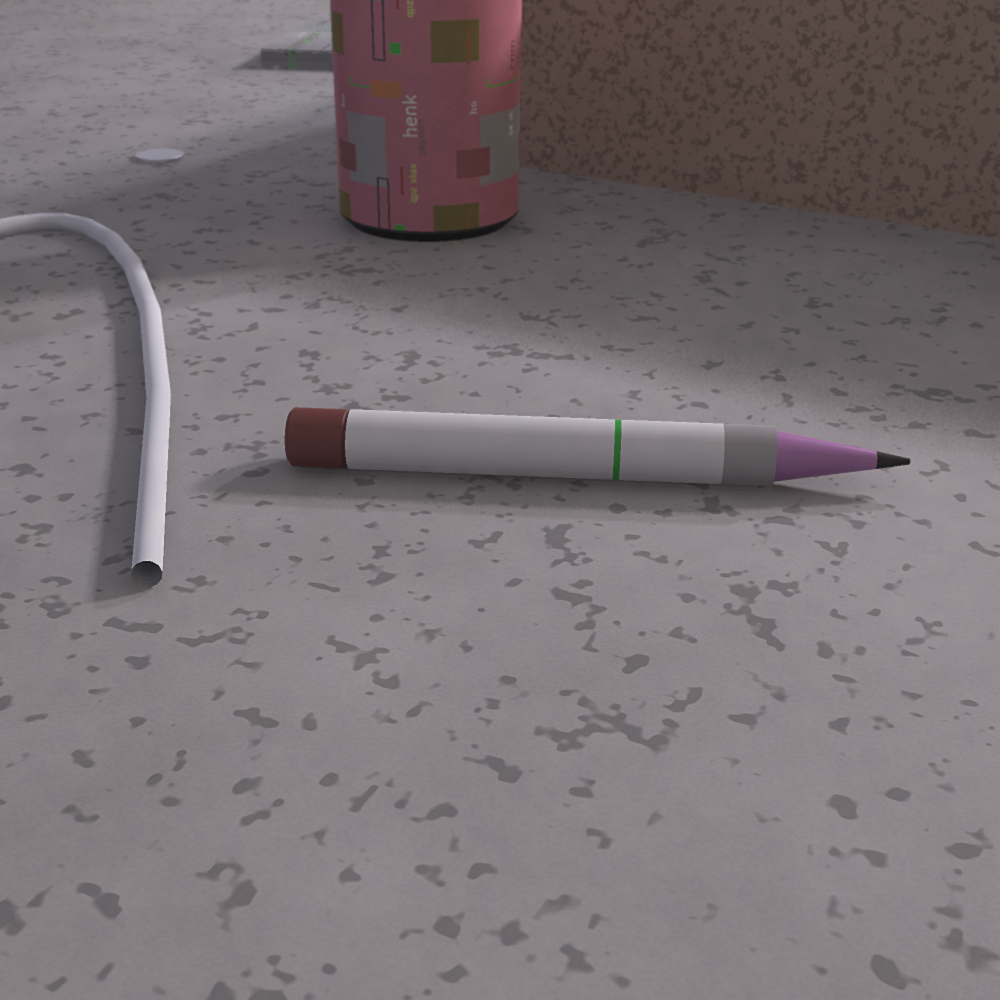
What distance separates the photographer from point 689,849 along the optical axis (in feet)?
0.67

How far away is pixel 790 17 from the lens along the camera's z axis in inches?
19.67

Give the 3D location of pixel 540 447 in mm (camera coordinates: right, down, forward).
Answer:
(9, -12, 307)

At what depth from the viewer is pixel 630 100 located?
545 millimetres

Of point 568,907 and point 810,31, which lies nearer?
point 568,907

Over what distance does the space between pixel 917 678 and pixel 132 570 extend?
0.495 ft

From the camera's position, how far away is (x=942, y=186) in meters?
0.49

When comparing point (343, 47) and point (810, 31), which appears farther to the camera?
point (810, 31)

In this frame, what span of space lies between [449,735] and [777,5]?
0.37 metres

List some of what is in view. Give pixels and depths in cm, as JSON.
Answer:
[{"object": "coin", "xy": [159, 156], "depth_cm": 58.6}]

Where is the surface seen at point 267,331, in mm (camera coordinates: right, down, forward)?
(-68, -49, 400)

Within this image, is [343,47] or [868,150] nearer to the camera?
[343,47]

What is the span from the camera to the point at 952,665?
24.7cm

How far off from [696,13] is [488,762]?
38.0 centimetres

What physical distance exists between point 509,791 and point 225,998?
0.184 feet

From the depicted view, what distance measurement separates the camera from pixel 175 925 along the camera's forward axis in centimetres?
18.9

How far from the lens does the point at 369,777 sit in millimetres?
218

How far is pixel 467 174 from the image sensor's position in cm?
47.1
